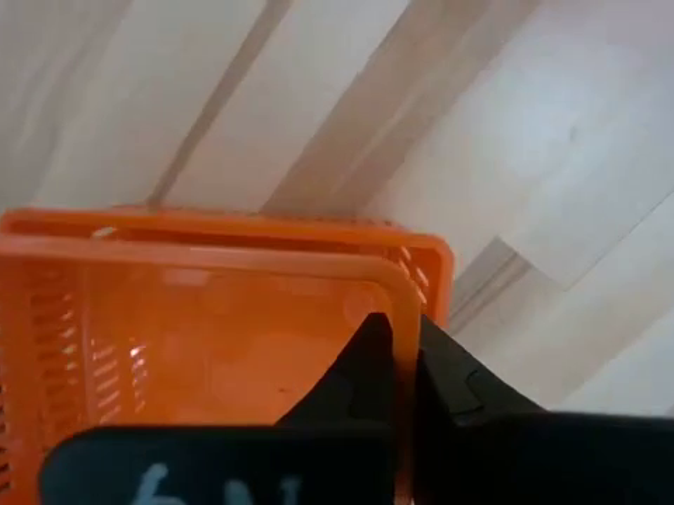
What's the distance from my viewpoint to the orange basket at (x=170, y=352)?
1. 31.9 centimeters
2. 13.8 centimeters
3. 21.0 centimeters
3
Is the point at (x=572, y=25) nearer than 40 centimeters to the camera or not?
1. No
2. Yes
2
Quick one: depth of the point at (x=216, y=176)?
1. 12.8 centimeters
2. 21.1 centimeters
2
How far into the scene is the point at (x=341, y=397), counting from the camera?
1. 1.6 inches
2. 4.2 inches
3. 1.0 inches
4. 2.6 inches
4
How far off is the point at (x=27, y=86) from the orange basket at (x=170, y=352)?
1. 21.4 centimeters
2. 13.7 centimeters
2
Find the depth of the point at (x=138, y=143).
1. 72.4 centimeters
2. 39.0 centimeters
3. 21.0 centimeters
3
